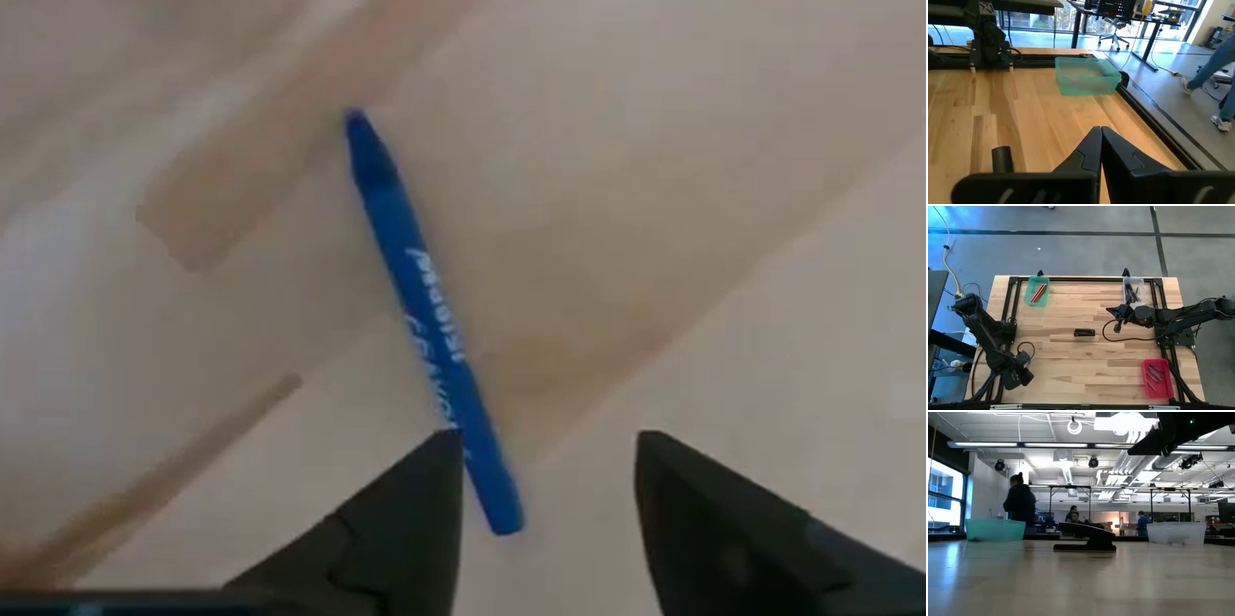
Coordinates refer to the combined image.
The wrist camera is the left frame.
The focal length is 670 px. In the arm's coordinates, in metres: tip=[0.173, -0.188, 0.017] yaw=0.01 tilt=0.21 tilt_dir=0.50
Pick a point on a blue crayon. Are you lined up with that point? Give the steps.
Blue crayon: pixel (435, 329)
Spot straight below the gripper: (516, 396)
Offset right in the image ≈ -0.018 m
Offset up in the image ≈ 0.018 m
Image right, in the arm's axes = (cos(yaw), sin(yaw)) = (cos(0.01), sin(0.01)) = (1.000, 0.010)
Image up, in the arm's axes = (-sin(yaw), cos(yaw)) = (-0.010, 1.000)
Move = offset right × image right + offset up × image up = -0.018 × (1.000, 0.010) + 0.018 × (-0.010, 1.000) = (-0.018, 0.018) m
New position = tip + move = (0.173, -0.188) + (-0.018, 0.018) = (0.155, -0.170) m
Length of the move = √((-0.018)² + 0.018²) = 0.025 m
Lined up (within 0.02 m)? 0.025 ≥ 0.02, so no
